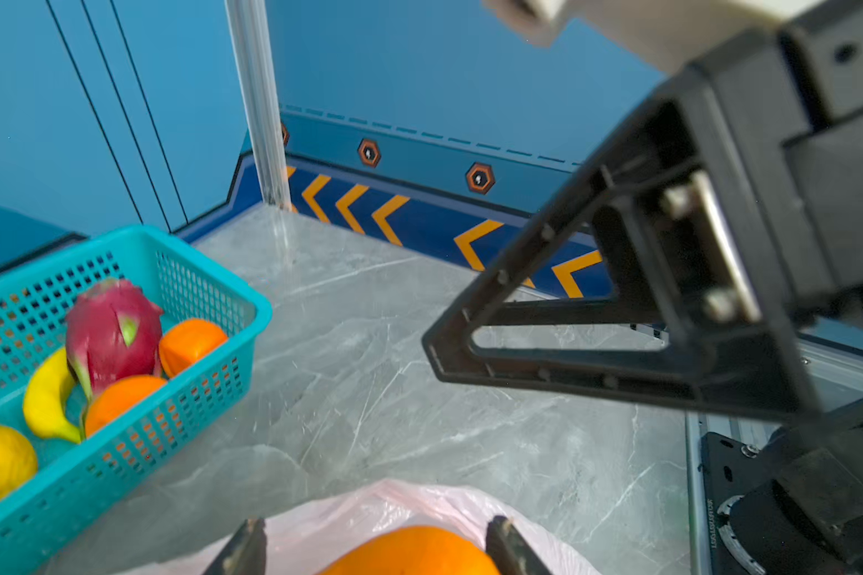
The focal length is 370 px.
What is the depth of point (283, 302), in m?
0.52
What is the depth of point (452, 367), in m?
0.12
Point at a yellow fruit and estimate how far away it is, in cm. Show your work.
Pixel: (51, 384)
Endpoints: (45, 359), (53, 438)
Span in pixels = √((53 - 45)² + (438 - 359)²) = 79 px
Physical span ≈ 8.2 cm
Distance = focal length × physical span / span in pixels = 370 × 8.2 / 79 = 38.4 cm
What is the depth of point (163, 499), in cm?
33.5
